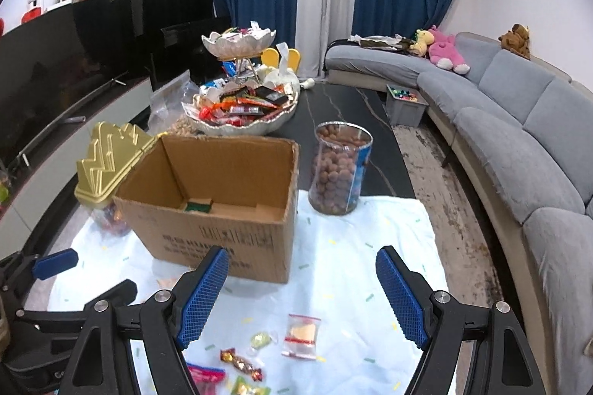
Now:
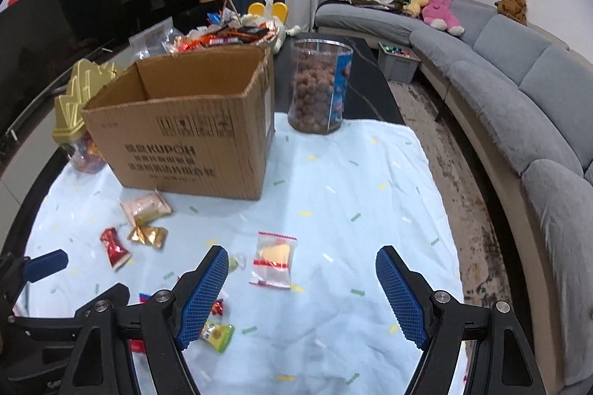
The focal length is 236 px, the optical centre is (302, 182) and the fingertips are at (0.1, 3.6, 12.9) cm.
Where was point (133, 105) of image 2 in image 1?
[174, 211]
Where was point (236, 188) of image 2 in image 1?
[268, 277]
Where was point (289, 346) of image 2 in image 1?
out of view
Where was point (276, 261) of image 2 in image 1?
[305, 338]
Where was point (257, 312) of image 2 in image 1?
[289, 377]
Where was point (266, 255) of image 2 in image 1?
[296, 334]
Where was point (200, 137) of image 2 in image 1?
[240, 244]
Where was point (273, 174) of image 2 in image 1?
[298, 258]
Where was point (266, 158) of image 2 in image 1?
[292, 243]
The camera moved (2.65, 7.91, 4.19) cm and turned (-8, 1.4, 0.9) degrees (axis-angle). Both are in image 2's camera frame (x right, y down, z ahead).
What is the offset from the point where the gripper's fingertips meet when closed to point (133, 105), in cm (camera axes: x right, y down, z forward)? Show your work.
Match in image 1: (174, 211)
Lens distortion: too large to triangulate
Estimated depth ~ 18.0 cm
Right of the camera ~ -16.8 cm
Down from the camera ~ -7.7 cm
Offset = (right, down, depth) - fingertips = (-16.8, -7.7, 18.0) - (0.1, 3.6, 12.9) = (-16.9, -11.3, 5.1) cm
If I closed now, would that point be between the fingertips? no
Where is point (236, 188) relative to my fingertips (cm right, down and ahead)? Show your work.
Match in image 1: (268, 277)
Lens distortion: too large to triangulate
Estimated depth ~ 27.6 cm
Right of the camera ~ -8.0 cm
Down from the camera ~ 0.6 cm
Offset = (right, down, depth) - fingertips = (-8.0, 0.6, 27.6) - (0.1, 3.6, 12.9) = (-8.1, -3.0, 14.7) cm
If I closed now, would that point be between the fingertips? no
